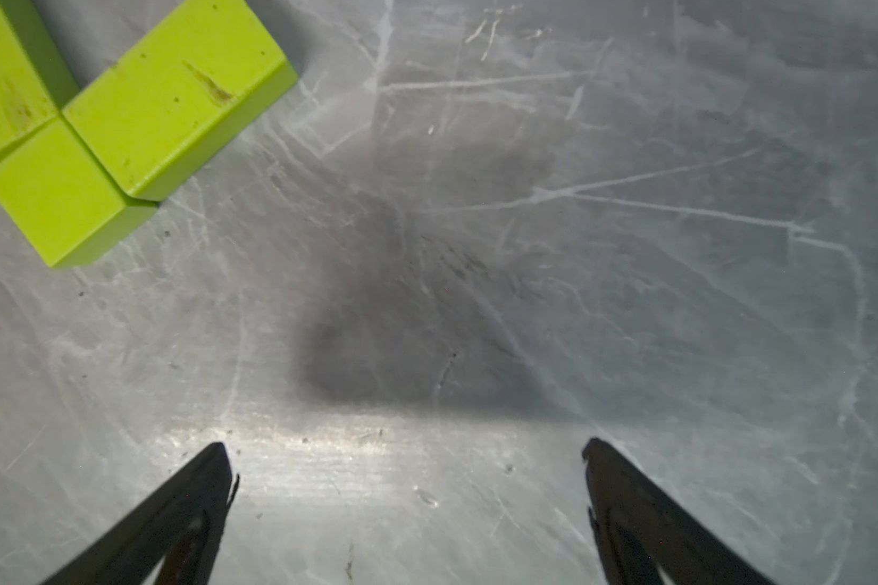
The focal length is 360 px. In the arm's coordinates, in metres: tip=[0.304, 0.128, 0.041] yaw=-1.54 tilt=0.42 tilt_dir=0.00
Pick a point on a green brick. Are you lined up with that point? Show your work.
Green brick: pixel (70, 209)
Spot straight below the gripper: (409, 408)
Gap right in the image ≈ -0.102 m
Gap up in the image ≈ 0.063 m
Image right, in the arm's axes = (cos(yaw), sin(yaw)) = (cos(-1.54), sin(-1.54)) = (0.031, -1.000)
Image up, in the arm's axes = (-sin(yaw), cos(yaw)) = (1.000, 0.031)
Move = gap right · image right + gap up · image up = -0.102 · (0.031, -1.000) + 0.063 · (1.000, 0.031) = (0.060, 0.104) m
New position = tip + move = (0.304, 0.128) + (0.060, 0.104) = (0.364, 0.232) m
Distance to move = √(0.060² + 0.104²) = 0.120 m
Lined up (within 0.02 m)? 0.120 ≥ 0.02, so no
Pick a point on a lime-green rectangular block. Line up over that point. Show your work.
Lime-green rectangular block: pixel (205, 72)
Spot straight below the gripper: (409, 408)
Gap right in the image ≈ -0.061 m
Gap up in the image ≈ 0.101 m
Image right, in the arm's axes = (cos(yaw), sin(yaw)) = (cos(-1.54), sin(-1.54)) = (0.031, -1.000)
Image up, in the arm's axes = (-sin(yaw), cos(yaw)) = (1.000, 0.031)
Move = gap right · image right + gap up · image up = -0.061 · (0.031, -1.000) + 0.101 · (1.000, 0.031) = (0.099, 0.064) m
New position = tip + move = (0.304, 0.128) + (0.099, 0.064) = (0.403, 0.192) m
Distance to move = √(0.099² + 0.064²) = 0.118 m
Lined up before the move (within 0.02 m)? 0.118 ≥ 0.02, so no
